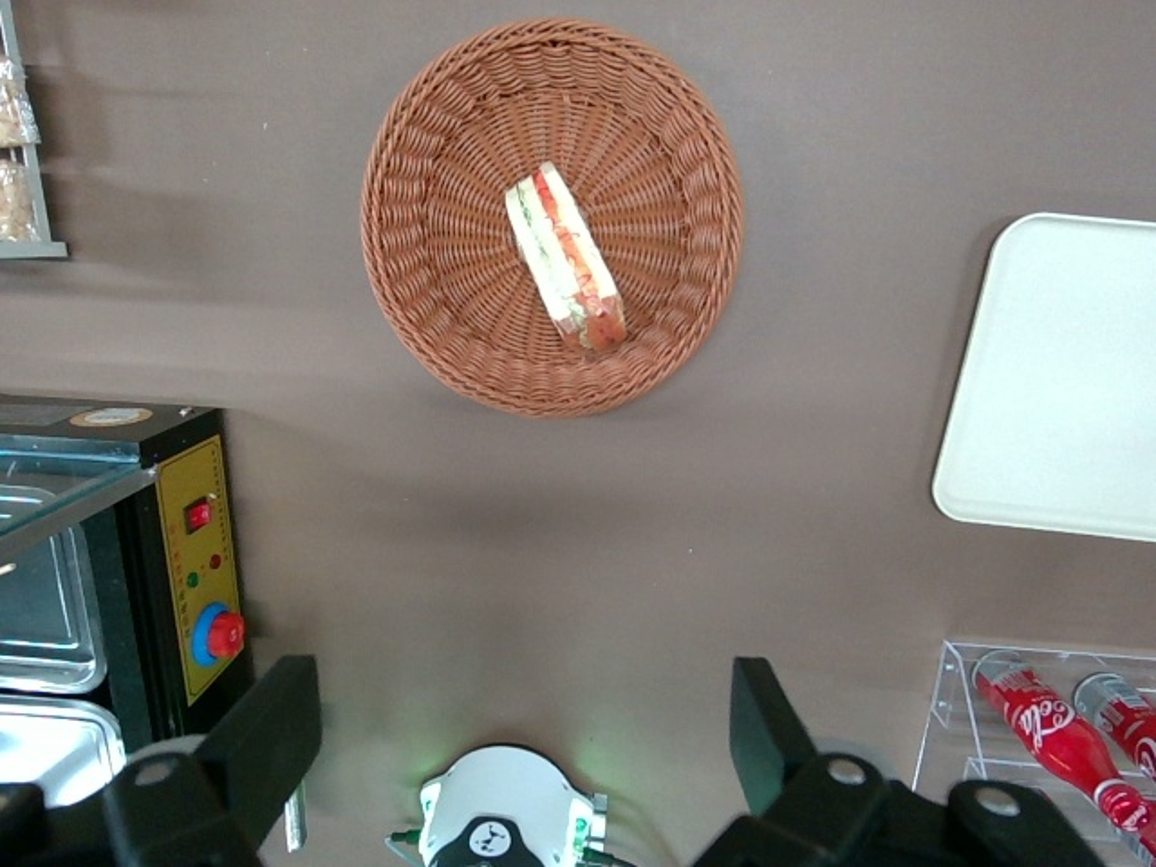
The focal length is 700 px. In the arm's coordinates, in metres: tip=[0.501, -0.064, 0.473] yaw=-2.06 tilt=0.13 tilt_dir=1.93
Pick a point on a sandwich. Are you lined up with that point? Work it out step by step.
Sandwich: at (564, 259)
Going straight down, the gripper lands at: (610, 368)
Error right in the image ≈ -0.029 m
Error up in the image ≈ 0.089 m
Image right, in the arm's axes = (cos(yaw), sin(yaw)) = (cos(-2.06), sin(-2.06)) = (-0.470, -0.883)
Image up, in the arm's axes = (-sin(yaw), cos(yaw)) = (0.883, -0.470)
Move = error right * image right + error up * image up = -0.029 * (-0.470, -0.883) + 0.089 * (0.883, -0.470) = (0.092, -0.016) m
Target = tip + move = (0.501, -0.064) + (0.092, -0.016) = (0.593, -0.080) m
Length of the move = sqrt(0.092^2 + (-0.016)^2) = 0.093 m
Lined up (within 0.02 m)? 0.093 >= 0.02, so no
